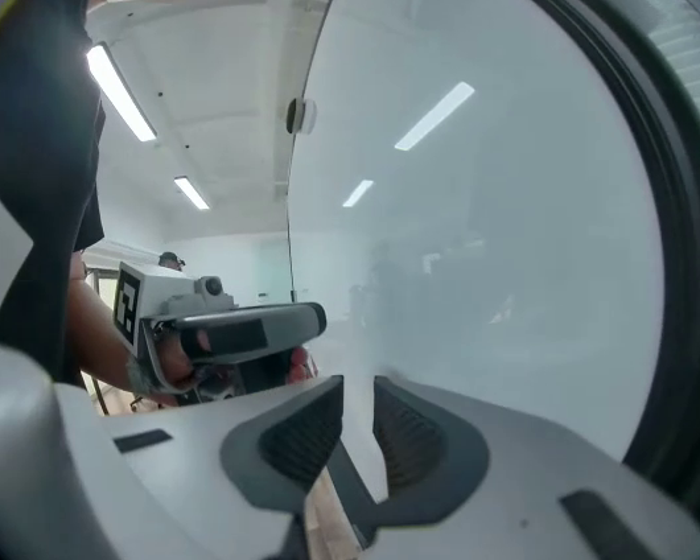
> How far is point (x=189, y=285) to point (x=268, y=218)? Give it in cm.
499.5 centimetres
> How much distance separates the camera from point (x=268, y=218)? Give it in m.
4.546 metres
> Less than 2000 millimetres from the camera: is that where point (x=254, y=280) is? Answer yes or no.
no
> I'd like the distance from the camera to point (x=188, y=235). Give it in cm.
399.4 centimetres
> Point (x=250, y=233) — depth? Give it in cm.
443.5 centimetres
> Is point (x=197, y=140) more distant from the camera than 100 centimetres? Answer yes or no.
yes
